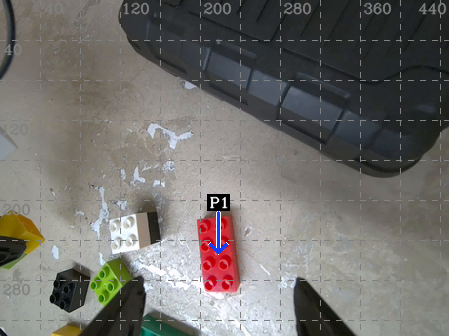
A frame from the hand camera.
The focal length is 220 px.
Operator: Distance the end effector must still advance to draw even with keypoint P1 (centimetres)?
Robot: 8.9cm
